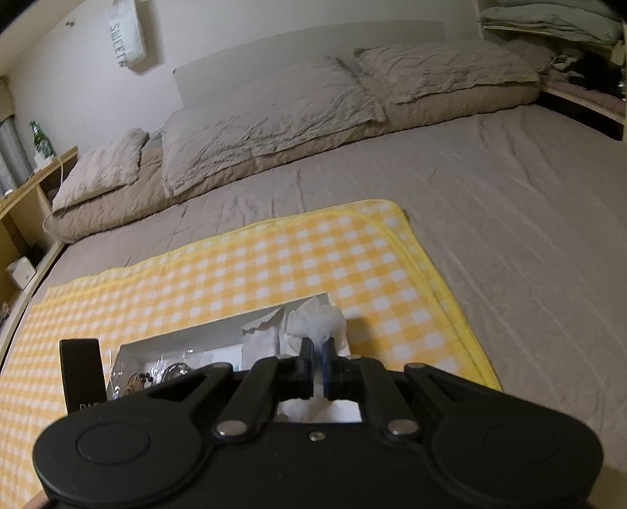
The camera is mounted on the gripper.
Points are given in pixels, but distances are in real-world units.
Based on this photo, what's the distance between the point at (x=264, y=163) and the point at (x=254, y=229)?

32.3 cm.

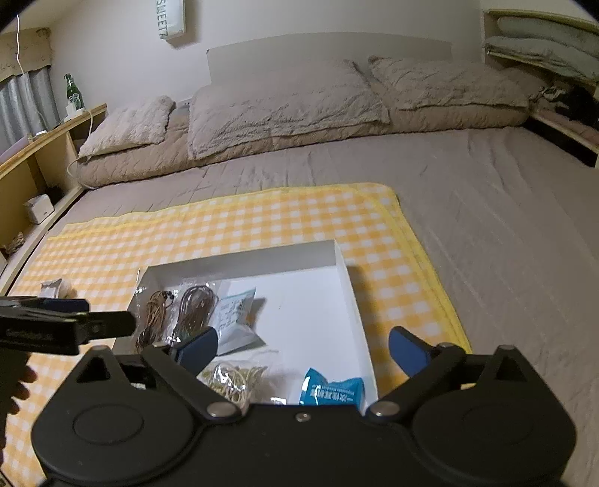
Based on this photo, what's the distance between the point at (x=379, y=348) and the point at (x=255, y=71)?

119.4 cm.

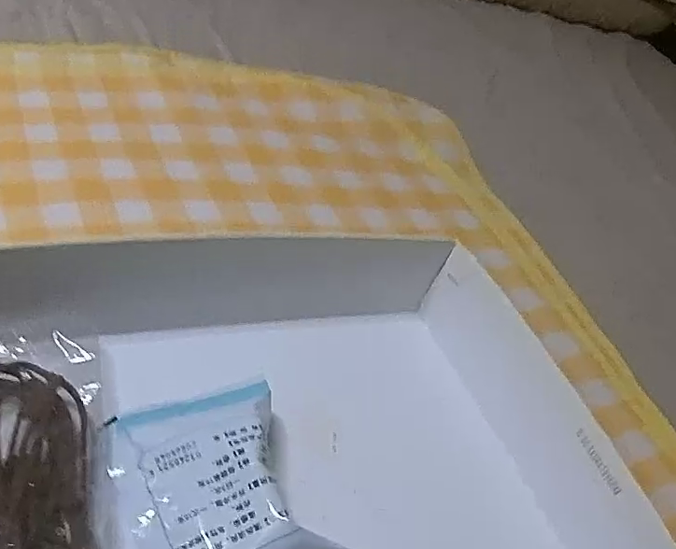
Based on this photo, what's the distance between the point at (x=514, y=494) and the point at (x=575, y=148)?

47.7 cm.

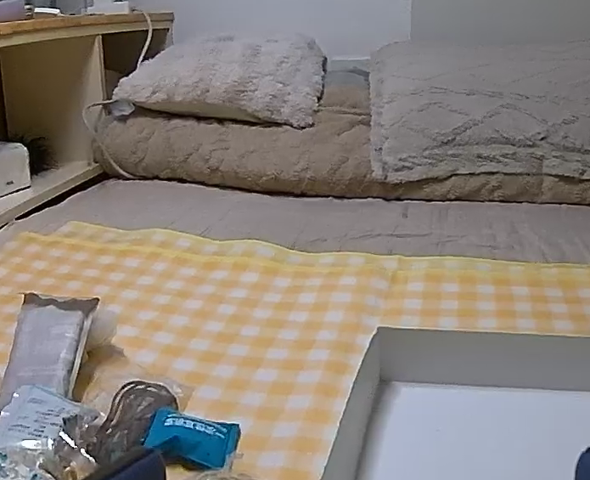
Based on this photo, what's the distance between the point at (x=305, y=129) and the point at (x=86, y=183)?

42.5 cm.

